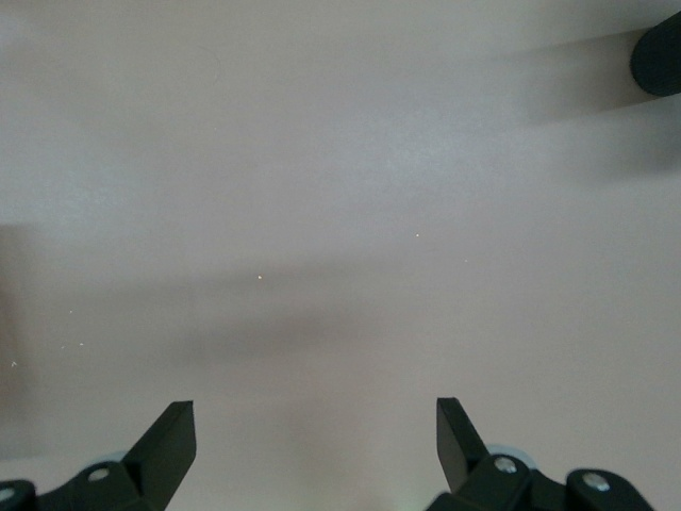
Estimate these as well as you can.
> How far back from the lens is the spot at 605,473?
~10 centimeters
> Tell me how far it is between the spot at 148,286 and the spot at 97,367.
~17 centimeters
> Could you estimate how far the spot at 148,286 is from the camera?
~64 centimeters
